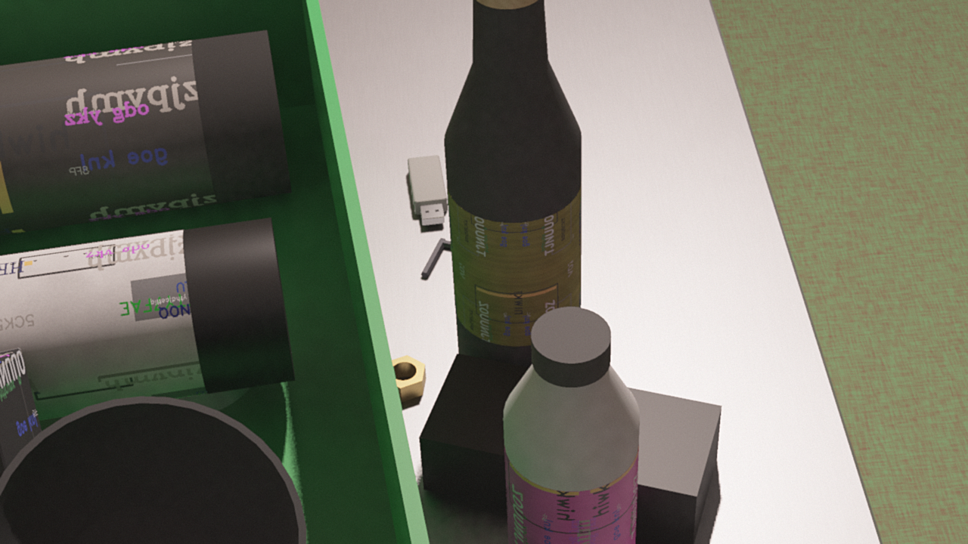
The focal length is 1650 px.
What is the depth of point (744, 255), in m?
0.857
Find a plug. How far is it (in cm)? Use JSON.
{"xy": [428, 189], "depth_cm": 89.2}
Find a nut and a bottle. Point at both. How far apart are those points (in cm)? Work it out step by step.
Nut: pixel (411, 371), depth ≈ 79.8 cm
Bottle: pixel (571, 438), depth ≈ 62.0 cm
Difference across the image ≈ 6.9 cm
Depth difference = 79.8 - 62.0 = 17.8 cm
Total distance = √(difference across the image² + depth difference²) = √(6.9² + 17.8²) = 19.1 cm
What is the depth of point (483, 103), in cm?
68.3
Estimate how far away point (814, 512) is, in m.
0.731
